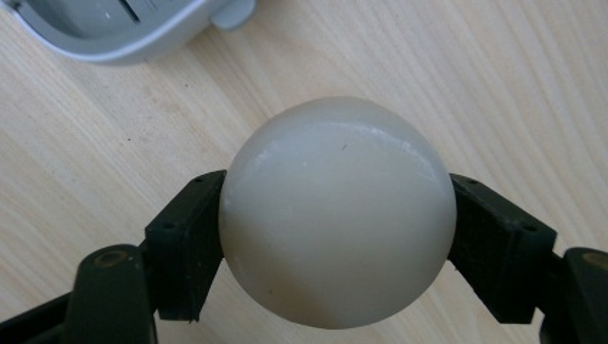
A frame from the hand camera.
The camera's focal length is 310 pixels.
Work out how far the spot at pixel (x=525, y=151) is from the camera's viewpoint. Use centimetres. About 19.5 centimeters.
Point to the smooth white ball, then give the depth in centimetres. (x=337, y=211), 7.7 centimeters
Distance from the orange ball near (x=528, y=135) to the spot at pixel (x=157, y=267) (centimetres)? I don't see an orange ball.
Which is the closer of the two, the spot at pixel (x=336, y=78) or the spot at pixel (x=353, y=134)? The spot at pixel (x=353, y=134).
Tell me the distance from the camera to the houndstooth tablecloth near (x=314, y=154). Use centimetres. The camera can't see the houndstooth tablecloth from here.
